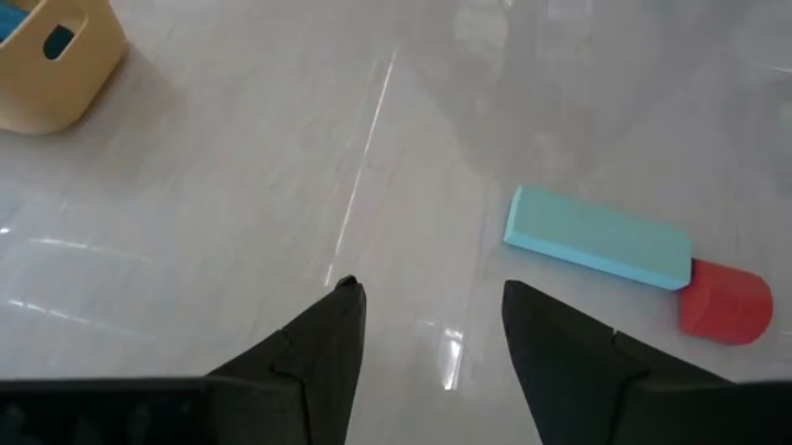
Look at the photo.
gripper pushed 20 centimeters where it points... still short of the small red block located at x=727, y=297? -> nope
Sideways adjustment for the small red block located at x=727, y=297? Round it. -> 6 inches to the right
